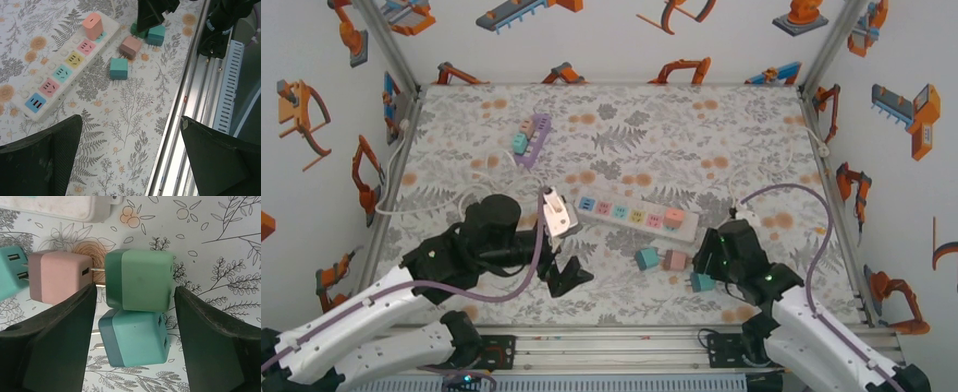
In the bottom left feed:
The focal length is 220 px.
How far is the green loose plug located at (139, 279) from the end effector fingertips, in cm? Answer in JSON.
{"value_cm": 1.0}

